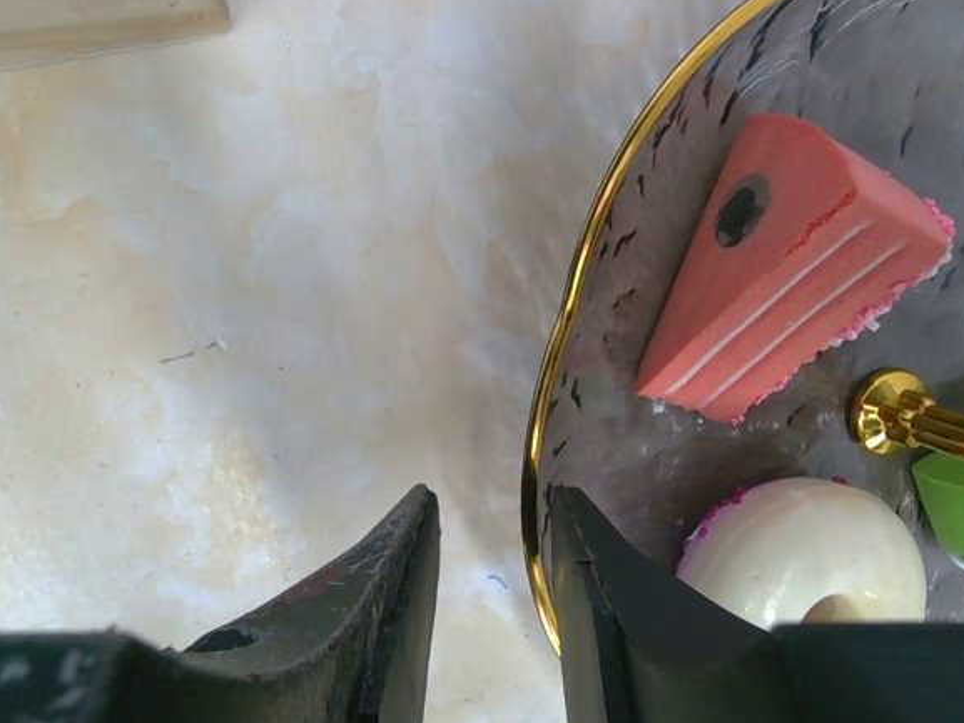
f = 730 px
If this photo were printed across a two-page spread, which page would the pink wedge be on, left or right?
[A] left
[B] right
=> B
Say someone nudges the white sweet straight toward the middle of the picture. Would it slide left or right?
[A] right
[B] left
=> B
